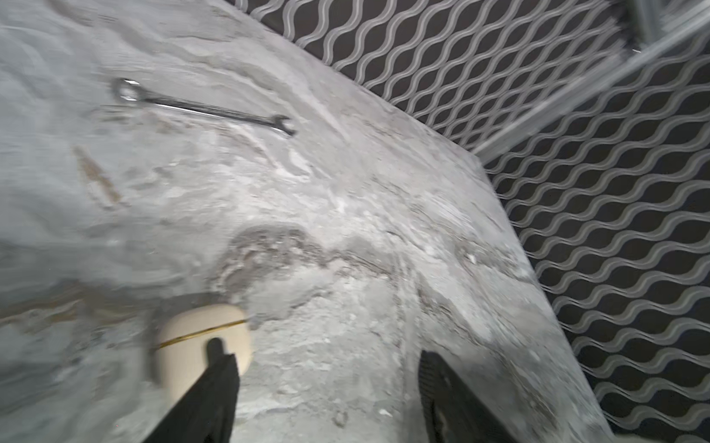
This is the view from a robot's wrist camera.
Depth to the spot at pixel 7,60, please. Give it in metres. Number only.
0.168
Now find how far the spot at pixel 341,382 is from the spot at pixel 649,16. Give it in metres. Number only.
0.824
Guess how far the spot at pixel 245,270 is from the lens. Give it in metres. Number only.
0.227
What's the 3D distance the spot at pixel 7,60 to the spot at pixel 261,207 in metres? Number only.
0.194
For this image, determine the depth of the spot at pixel 313,399. Give it in metres. Number only.
0.224
Quick one: the spot at pixel 341,382 or the spot at pixel 51,299, which is farther out from the camera?
spot at pixel 341,382
Check whether the spot at pixel 261,207 lies at a greater depth than the spot at pixel 649,16.
No
